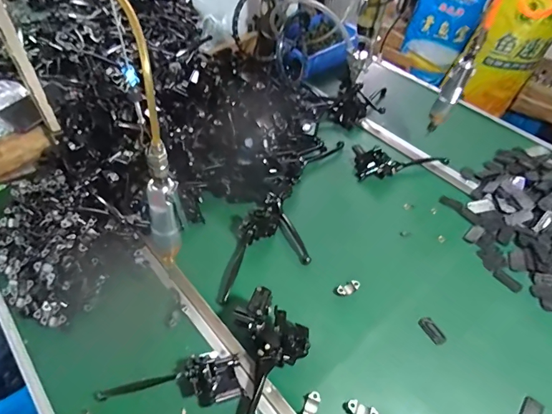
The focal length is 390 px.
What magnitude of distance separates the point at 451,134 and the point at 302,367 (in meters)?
0.740

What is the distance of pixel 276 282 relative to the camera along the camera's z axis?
78.2 centimetres

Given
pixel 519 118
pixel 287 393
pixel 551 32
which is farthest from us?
pixel 519 118

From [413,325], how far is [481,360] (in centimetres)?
10.9

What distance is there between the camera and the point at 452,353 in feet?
2.219

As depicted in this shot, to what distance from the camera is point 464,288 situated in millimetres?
755

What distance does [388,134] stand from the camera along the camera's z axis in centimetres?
104.1

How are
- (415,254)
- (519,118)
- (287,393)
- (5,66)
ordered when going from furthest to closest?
(519,118)
(5,66)
(415,254)
(287,393)

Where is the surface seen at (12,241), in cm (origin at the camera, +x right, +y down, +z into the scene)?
(-55.2, 7.3, 78.4)

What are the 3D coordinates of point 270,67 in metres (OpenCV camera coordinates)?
(-0.018, -0.409, 1.156)

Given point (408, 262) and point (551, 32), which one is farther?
point (551, 32)

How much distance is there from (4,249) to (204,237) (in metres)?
0.415

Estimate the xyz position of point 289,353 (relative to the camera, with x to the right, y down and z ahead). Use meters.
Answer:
(0.020, 0.233, 0.629)

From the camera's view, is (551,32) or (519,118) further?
(519,118)

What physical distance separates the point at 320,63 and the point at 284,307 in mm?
809

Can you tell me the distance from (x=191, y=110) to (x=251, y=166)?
0.690ft

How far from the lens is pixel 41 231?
0.778 m

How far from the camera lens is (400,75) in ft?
4.039

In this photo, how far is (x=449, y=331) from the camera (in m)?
0.699

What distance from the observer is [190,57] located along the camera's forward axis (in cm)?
105.2

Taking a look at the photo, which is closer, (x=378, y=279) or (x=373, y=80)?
(x=378, y=279)

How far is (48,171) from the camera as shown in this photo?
90.9cm

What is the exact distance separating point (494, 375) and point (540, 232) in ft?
1.094
